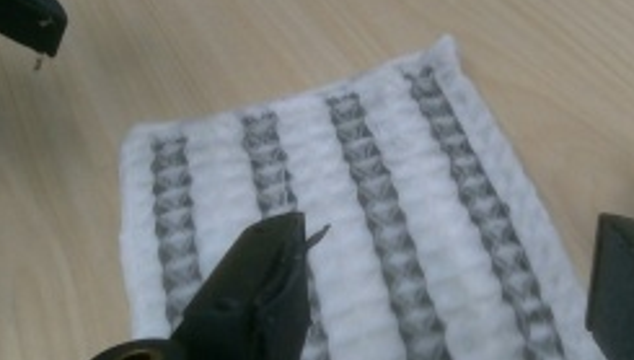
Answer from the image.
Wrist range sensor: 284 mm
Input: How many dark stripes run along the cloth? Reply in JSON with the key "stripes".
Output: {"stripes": 4}
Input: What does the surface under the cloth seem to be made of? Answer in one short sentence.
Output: It seems to be made of light wood or a wood-look material.
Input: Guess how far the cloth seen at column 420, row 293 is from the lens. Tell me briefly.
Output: I'd say 176 mm.
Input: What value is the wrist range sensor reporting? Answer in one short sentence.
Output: The wrist range sensor is reporting 284 mm.
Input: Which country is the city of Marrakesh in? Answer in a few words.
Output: Morocco
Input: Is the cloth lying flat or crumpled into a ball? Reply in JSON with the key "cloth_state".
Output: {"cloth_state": "lying flat"}
